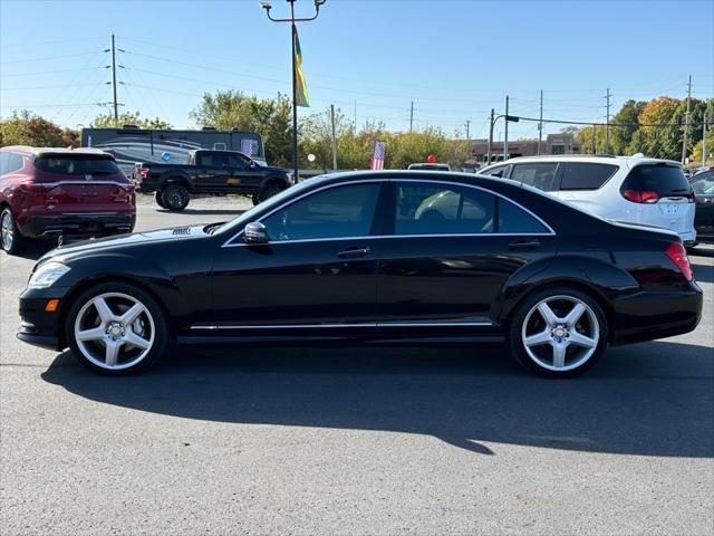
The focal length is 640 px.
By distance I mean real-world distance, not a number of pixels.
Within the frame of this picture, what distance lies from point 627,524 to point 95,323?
382 centimetres

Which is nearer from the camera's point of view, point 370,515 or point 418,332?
point 370,515

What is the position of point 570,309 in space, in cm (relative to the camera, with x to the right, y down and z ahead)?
(165, 32, 492)

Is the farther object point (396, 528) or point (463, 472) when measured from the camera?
point (463, 472)

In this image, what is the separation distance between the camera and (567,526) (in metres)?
2.89

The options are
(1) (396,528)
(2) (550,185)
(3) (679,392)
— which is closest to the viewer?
(1) (396,528)

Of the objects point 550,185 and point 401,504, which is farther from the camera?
point 550,185

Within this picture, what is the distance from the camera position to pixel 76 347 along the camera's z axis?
15.6 ft

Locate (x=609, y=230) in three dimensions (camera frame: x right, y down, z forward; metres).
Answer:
(1.97, -0.29, 4.96)

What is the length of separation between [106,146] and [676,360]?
97.0ft

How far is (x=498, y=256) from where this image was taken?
481 cm

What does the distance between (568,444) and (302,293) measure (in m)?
2.10

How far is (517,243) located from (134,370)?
3.05 meters

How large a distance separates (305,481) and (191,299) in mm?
1928

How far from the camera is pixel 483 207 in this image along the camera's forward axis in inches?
195

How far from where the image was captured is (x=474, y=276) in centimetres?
480

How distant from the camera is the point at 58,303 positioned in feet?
15.4

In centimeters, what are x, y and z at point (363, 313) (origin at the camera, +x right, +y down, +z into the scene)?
(5, 34, 479)

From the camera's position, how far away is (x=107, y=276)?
4.72 metres

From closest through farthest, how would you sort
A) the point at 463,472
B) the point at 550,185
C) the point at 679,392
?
the point at 463,472
the point at 679,392
the point at 550,185

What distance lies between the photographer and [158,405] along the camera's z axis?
4270mm

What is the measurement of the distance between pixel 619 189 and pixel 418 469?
738 cm

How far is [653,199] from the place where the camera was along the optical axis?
31.0 feet
